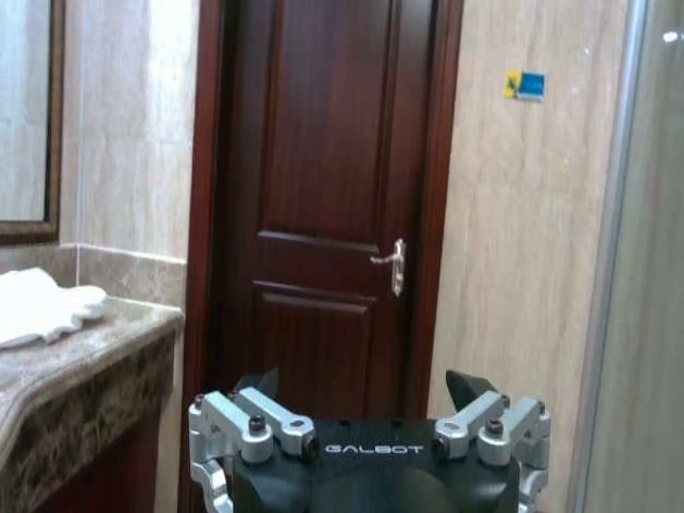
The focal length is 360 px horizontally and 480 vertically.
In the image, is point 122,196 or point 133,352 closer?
point 133,352

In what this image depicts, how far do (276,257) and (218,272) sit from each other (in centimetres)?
19.7

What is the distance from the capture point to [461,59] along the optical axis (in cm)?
108.9

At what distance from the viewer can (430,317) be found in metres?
1.096

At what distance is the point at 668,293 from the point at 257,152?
1297 millimetres

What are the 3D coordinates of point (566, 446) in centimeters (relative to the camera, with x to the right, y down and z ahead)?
(71.2, 45.2, 110.9)

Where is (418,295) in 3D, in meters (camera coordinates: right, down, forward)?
(0.239, 0.090, 1.110)

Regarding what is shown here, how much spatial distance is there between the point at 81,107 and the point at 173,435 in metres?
0.844

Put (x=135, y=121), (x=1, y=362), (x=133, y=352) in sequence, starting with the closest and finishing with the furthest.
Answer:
(x=1, y=362)
(x=133, y=352)
(x=135, y=121)

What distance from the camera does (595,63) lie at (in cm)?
106.7

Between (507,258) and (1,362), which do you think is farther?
(507,258)

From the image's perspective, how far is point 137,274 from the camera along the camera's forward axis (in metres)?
1.133

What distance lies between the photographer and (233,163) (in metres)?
1.212

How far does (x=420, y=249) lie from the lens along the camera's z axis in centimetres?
112.4

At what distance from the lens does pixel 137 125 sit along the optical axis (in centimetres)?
113.4

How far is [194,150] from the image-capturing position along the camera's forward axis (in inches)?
43.47

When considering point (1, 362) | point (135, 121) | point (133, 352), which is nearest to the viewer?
point (1, 362)

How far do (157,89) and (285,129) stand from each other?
40.8 centimetres

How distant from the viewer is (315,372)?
1.241 m

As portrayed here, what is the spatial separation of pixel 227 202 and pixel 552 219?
1053 millimetres

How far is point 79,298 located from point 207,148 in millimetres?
461

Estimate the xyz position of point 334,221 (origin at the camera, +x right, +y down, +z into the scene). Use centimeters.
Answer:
(-2.5, -9.2, 121.5)

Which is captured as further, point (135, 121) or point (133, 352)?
point (135, 121)
